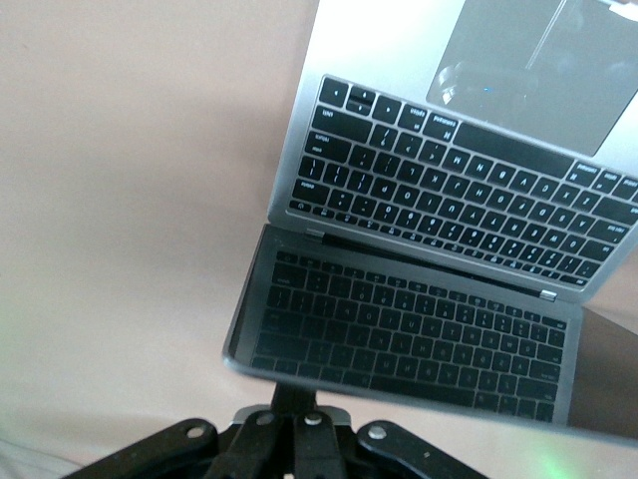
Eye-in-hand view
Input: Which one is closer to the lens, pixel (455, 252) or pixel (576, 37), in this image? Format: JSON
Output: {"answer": "pixel (576, 37)"}
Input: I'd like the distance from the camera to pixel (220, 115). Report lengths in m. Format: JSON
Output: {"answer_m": 0.273}
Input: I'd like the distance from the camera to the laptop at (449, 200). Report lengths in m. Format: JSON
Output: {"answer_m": 0.301}
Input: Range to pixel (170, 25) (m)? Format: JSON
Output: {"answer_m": 0.244}
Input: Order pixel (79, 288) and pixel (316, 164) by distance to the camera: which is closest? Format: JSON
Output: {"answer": "pixel (316, 164)"}
